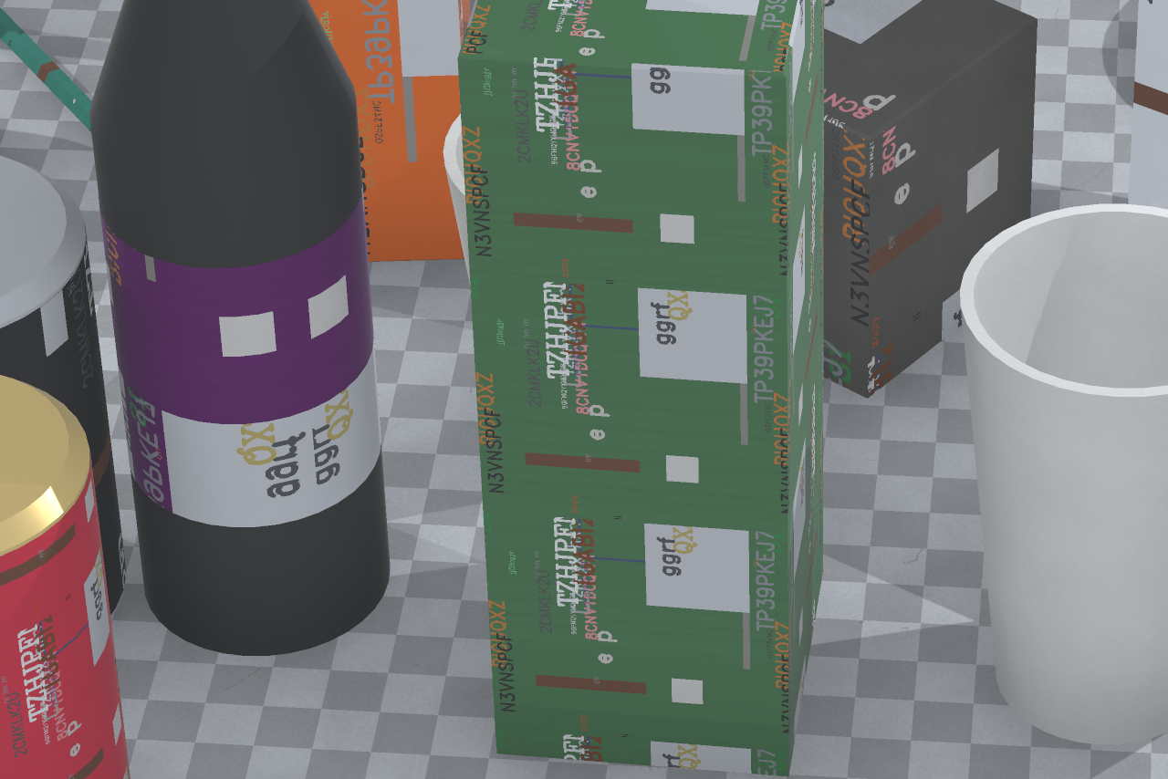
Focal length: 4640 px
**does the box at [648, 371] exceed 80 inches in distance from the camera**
nope

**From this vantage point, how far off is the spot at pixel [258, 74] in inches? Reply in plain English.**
Roughly 39.9 inches from the viewpoint.

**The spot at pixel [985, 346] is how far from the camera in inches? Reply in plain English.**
It's about 39.8 inches away.

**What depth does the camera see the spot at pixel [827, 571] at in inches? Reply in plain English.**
Its depth is about 44.2 inches.

